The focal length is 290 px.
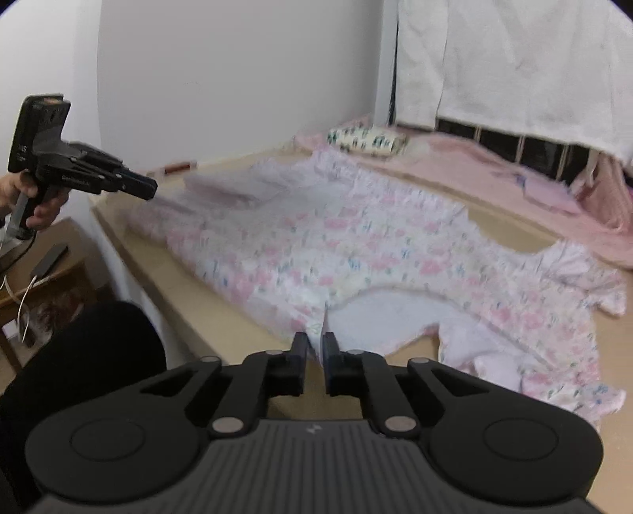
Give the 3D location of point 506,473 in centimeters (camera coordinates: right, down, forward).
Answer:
(3.3, 3.6, 3.5)

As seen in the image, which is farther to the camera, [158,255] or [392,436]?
[158,255]

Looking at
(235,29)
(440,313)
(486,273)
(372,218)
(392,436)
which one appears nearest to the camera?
(392,436)

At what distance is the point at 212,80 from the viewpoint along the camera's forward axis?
0.474m

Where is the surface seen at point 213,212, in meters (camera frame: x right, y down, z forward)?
(-0.125, -0.069, 0.341)

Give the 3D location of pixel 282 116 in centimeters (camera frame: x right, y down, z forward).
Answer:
(-8.2, -37.5, 65.3)

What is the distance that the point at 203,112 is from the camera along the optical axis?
0.496 metres

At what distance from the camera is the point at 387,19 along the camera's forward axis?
28.83 inches

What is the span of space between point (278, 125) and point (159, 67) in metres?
0.337

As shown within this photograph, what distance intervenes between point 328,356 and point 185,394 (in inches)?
2.19

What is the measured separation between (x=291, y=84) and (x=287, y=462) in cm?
76.2

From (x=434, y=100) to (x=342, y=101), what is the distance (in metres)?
0.279

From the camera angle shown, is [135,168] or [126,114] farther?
[135,168]

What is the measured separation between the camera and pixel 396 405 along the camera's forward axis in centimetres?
6.5

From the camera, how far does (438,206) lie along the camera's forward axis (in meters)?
0.392

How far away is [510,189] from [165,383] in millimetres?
684

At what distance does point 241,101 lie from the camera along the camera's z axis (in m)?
0.549

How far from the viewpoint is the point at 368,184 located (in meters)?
0.443

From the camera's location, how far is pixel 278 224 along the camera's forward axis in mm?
327

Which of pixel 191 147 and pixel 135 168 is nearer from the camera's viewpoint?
pixel 135 168

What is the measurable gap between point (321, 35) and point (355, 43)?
0.161 meters

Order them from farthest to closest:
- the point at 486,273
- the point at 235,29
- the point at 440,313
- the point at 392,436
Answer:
the point at 235,29 > the point at 486,273 > the point at 440,313 > the point at 392,436

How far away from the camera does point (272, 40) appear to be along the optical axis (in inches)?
20.48
